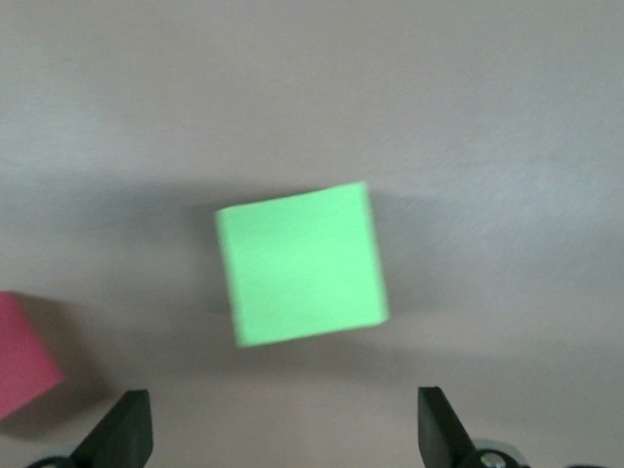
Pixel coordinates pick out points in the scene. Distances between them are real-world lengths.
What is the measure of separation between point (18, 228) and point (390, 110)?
21.5 centimetres

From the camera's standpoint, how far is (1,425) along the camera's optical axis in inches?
10.28

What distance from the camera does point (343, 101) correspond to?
238 millimetres

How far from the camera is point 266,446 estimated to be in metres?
0.253

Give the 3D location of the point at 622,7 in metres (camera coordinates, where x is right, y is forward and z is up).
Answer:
(0.158, 0.226, 0.115)

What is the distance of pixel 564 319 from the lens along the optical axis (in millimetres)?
239

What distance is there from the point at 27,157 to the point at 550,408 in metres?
0.317

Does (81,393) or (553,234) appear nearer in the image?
(553,234)

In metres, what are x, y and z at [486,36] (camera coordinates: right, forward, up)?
(0.090, 0.231, 0.102)

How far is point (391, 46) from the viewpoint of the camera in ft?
0.770

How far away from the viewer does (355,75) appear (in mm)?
237

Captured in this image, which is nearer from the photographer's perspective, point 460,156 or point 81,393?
point 460,156

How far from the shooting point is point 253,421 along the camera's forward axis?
25.2 cm

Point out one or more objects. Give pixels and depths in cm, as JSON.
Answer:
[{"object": "green block", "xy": [302, 262], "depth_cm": 18.6}]

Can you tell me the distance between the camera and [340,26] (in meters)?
0.236

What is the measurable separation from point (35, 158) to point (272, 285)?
16.3 cm

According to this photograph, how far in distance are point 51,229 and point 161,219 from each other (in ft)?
0.208
